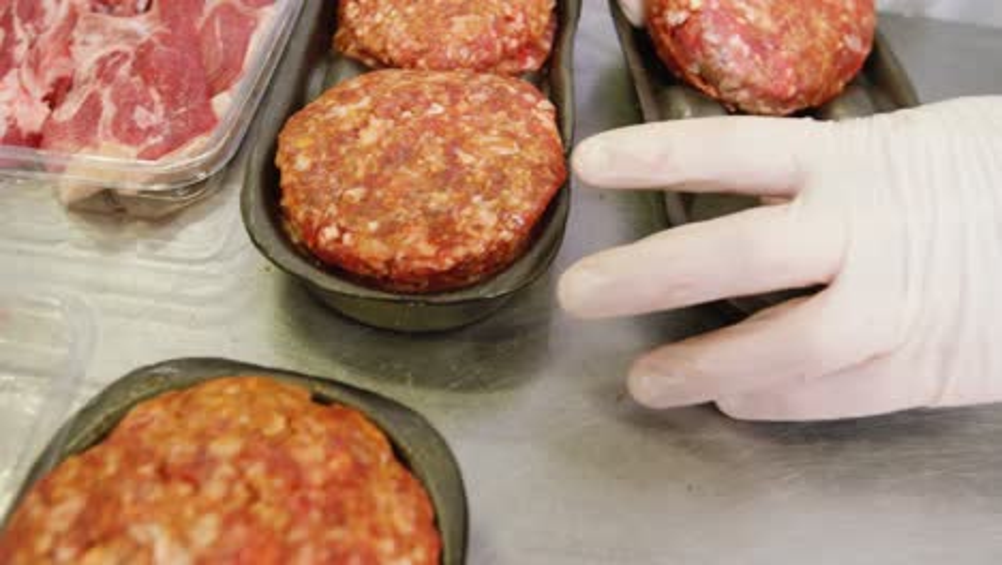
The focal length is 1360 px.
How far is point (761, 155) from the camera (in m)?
0.47
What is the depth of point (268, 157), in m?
0.51
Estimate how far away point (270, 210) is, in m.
0.49
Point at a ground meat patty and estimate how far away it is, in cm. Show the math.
Position in the image: (420, 176)
Edges: (283, 193), (562, 159)
Apparent span = sqrt((562 - 283)^2 + (193 - 159)^2) = 281 px
Actual span: about 10.3 cm
Distance = focal length * actual span / apparent span = 1360 * 10.3 / 281 = 49.9 cm
